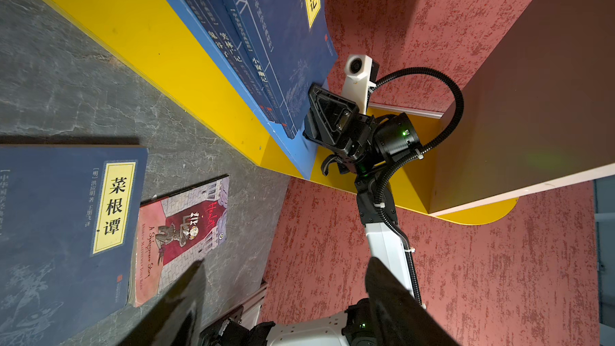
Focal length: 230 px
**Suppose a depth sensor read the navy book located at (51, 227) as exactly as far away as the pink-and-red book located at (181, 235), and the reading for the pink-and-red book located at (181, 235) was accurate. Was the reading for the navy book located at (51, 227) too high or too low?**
Too high

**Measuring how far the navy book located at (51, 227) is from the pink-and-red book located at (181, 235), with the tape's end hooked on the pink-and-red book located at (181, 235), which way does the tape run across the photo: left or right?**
Left

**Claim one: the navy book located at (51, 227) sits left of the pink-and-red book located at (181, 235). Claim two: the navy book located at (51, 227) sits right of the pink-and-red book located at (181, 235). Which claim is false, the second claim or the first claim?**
The second claim

